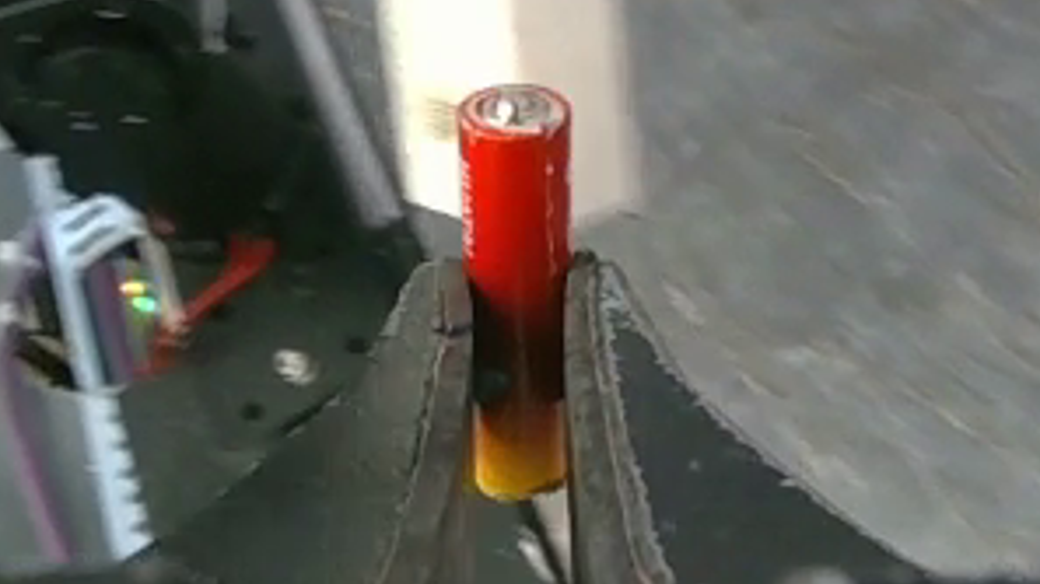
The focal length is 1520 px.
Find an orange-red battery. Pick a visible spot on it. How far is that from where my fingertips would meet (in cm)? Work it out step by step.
Where the fingertips would meet: pixel (524, 294), depth ≈ 14.9 cm
Orange-red battery: pixel (509, 124), depth ≈ 13.6 cm
Forward = object depth − fingertip depth = 13.6 − 14.9 = -1.3 cm
Right of the fingertips ≈ -0.1 cm
Down from the fingertips ≈ -1.7 cm
Distance = √(forward² + right² + down²) = √((-1.3)² + (-0.1)² + (-1.7)²) = 2.1 cm
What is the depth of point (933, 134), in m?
0.43
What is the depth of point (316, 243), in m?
0.50
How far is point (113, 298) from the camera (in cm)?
53.3
